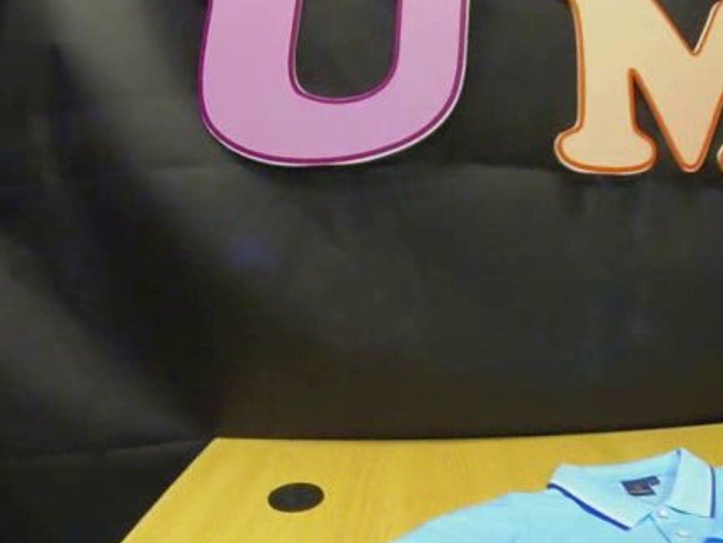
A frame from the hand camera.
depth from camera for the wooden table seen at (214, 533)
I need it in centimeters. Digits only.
38.7
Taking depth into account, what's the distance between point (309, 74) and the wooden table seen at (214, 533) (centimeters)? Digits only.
48.3
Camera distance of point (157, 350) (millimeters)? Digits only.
558
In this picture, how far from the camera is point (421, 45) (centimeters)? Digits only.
49.2
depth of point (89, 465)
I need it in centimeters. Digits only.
53.9
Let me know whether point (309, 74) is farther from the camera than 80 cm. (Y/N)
N.
